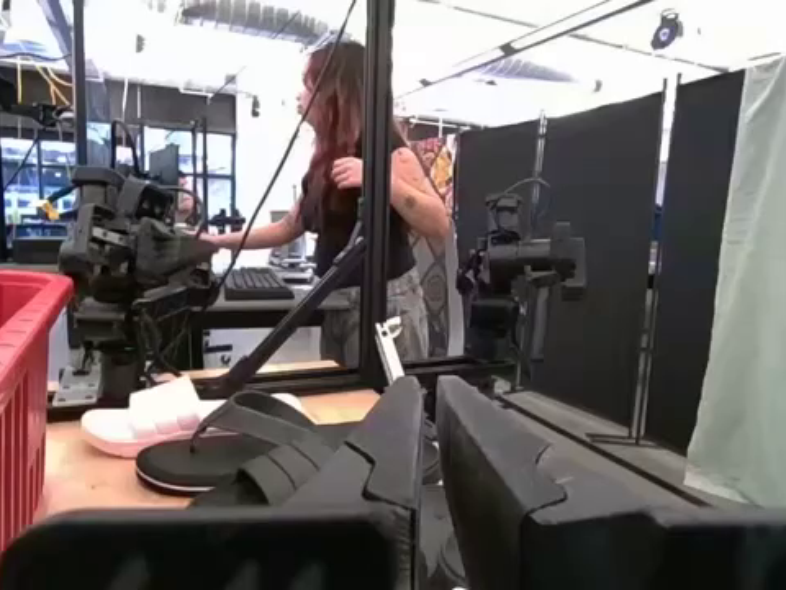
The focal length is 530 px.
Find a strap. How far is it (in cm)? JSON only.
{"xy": [259, 417], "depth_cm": 58.9}
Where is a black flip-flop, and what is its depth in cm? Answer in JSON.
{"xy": [182, 466], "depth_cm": 53.8}
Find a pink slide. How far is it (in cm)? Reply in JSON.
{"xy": [164, 415], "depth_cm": 63.2}
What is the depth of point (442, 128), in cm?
439.2
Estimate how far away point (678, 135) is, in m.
2.578
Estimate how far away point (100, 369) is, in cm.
70.6
